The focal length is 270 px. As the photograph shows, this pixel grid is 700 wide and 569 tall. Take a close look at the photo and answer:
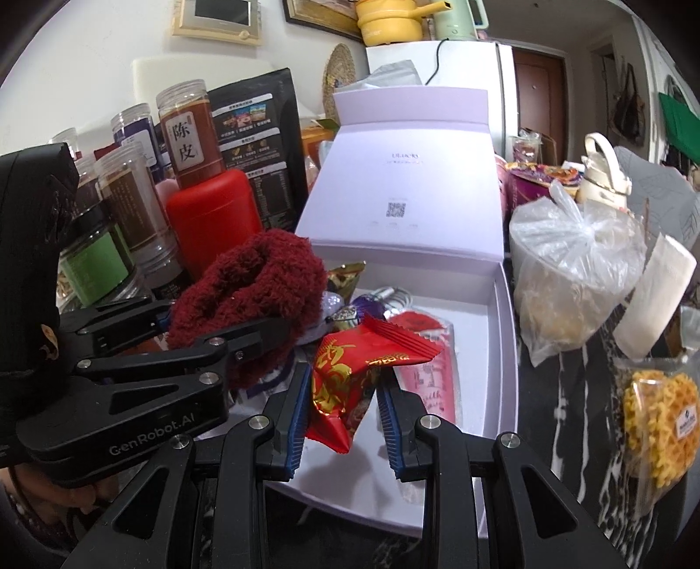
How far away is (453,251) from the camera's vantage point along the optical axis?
23.3cm

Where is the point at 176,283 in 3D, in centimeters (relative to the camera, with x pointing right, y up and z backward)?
(-18.1, 1.7, -25.2)

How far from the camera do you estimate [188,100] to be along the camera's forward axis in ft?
0.60

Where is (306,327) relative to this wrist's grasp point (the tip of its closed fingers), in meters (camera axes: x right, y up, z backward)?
(-0.023, 0.020, -0.027)

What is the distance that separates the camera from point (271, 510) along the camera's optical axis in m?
0.14

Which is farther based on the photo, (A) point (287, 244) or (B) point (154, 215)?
(B) point (154, 215)

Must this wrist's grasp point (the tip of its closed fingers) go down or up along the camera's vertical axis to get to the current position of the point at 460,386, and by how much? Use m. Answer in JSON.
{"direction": "down", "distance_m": 0.032}

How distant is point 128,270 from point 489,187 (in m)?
0.37

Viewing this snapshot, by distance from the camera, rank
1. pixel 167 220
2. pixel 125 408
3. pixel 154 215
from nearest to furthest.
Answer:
pixel 125 408 < pixel 154 215 < pixel 167 220

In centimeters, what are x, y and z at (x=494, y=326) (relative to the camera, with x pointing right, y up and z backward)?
(13.2, -2.4, -21.0)

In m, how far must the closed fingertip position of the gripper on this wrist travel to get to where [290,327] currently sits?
0.04

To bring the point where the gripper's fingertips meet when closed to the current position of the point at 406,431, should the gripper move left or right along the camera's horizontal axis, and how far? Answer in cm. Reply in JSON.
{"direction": "right", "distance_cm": 1.8}

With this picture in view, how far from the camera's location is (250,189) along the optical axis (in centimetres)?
26.7

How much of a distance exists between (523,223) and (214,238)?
300 mm

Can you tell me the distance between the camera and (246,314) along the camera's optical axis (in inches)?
5.17

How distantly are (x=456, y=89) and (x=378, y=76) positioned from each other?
231 millimetres

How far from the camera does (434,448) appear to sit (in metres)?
0.07

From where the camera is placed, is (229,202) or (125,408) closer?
(125,408)

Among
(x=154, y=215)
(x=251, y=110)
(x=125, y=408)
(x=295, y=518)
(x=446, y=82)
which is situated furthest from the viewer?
(x=446, y=82)

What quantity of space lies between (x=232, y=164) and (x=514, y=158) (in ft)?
2.16

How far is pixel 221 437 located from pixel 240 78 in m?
0.64

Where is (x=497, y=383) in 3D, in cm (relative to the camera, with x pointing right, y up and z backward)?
(10.9, -6.0, -16.4)

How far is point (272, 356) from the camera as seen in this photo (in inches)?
5.68

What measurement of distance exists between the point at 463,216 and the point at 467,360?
13.9cm

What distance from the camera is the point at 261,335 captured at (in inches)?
5.22

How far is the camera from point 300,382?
0.10 metres

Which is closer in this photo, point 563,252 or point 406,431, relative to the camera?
point 406,431
